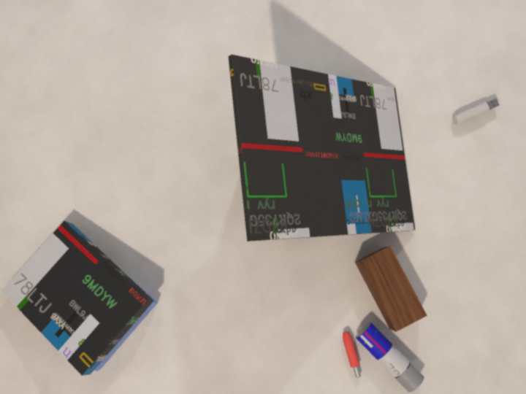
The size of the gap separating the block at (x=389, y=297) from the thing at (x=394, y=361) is 0.9cm.
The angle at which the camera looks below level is 83 degrees.
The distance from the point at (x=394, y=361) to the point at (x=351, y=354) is 4.0cm.
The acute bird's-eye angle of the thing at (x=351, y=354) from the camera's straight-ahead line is 14 degrees.
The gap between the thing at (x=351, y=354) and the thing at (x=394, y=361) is 0.3cm.
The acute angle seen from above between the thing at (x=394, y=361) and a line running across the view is 46 degrees.
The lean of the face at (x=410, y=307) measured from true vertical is 90 degrees.
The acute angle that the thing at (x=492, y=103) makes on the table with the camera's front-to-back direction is 68 degrees.
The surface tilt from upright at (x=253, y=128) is 50 degrees.
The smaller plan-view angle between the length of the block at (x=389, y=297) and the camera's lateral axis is 63 degrees.
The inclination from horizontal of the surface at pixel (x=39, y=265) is 11 degrees.
